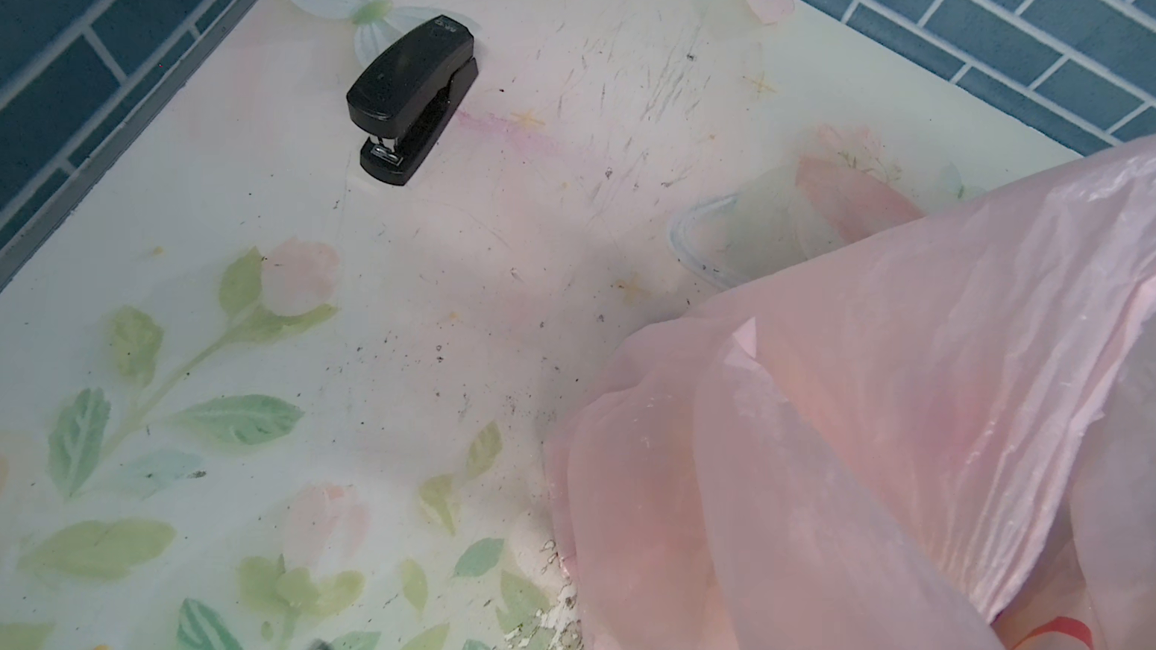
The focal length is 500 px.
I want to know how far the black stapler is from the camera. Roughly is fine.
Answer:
The estimated depth of the black stapler from the camera is 290 mm.
